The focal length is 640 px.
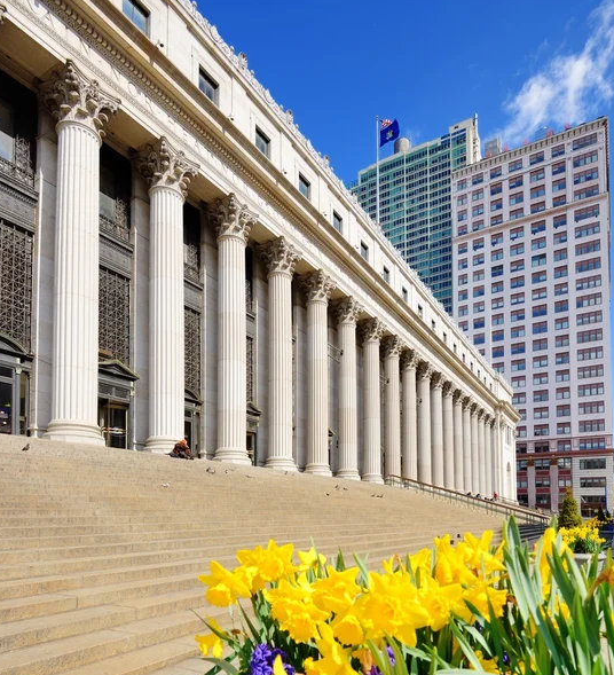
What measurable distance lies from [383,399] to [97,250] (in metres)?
29.9

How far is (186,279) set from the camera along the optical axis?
27.0m

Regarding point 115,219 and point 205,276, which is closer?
point 115,219

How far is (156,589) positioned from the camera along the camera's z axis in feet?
29.2

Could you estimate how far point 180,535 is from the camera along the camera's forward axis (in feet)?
40.1

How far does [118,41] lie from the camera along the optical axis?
69.8 ft

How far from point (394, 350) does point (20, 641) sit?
136 feet

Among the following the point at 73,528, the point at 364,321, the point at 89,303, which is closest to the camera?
the point at 73,528

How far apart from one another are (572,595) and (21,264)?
67.0 feet

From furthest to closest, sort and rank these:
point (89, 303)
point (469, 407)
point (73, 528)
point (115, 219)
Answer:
point (469, 407) > point (115, 219) > point (89, 303) > point (73, 528)

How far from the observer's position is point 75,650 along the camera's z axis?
6261mm

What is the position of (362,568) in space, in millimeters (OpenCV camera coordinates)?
(220, 915, 2541)

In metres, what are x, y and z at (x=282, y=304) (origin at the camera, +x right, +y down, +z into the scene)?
(-1.21, -1.63, 31.55)

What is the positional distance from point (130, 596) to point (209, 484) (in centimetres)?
983

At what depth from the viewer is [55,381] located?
18.8m

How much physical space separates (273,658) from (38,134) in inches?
868

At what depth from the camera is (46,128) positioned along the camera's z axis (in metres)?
21.2

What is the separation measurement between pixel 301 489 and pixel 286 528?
6.90 meters

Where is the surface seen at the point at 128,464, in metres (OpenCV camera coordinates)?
(-4.71, 3.36, 17.00)

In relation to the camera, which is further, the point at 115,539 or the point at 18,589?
the point at 115,539

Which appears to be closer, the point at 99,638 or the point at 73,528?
the point at 99,638

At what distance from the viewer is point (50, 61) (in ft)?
65.1

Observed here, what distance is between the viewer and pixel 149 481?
15827mm
